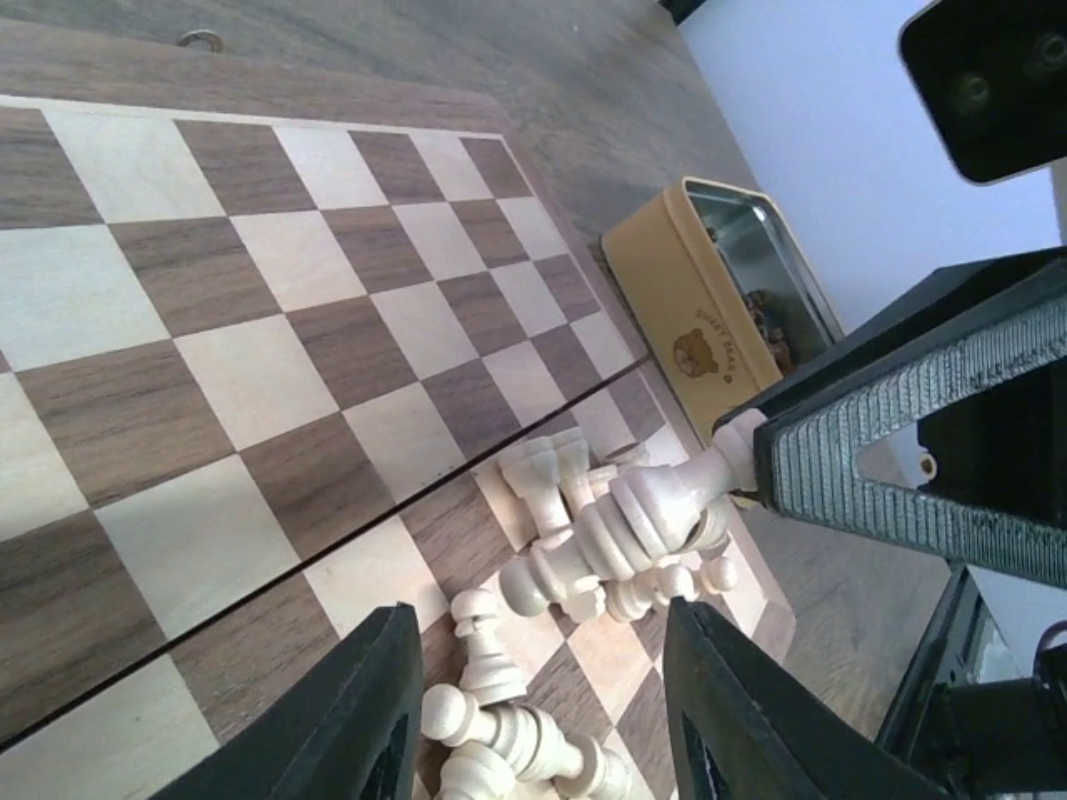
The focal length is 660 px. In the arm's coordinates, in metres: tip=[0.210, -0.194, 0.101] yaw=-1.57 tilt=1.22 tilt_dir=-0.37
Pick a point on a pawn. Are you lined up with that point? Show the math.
Pawn: pixel (490, 675)
Going straight down, the gripper lands at: (317, 712)
Error right in the picture ≈ 0.036 m
Error up in the picture ≈ 0.011 m
Picture right, in the arm's axes = (cos(yaw), sin(yaw)) = (cos(-1.57), sin(-1.57)) = (0.001, -1.000)
Picture up, in the arm's axes = (-sin(yaw), cos(yaw)) = (1.000, 0.001)
Move = error right * picture right + error up * picture up = 0.036 * (0.001, -1.000) + 0.011 * (1.000, 0.001) = (0.011, -0.036) m
New position = tip + move = (0.210, -0.194) + (0.011, -0.036) = (0.221, -0.230) m
Distance to move = sqrt(0.011^2 + (-0.036)^2) = 0.038 m
Lined up (within 0.02 m)? 0.038 >= 0.02, so no
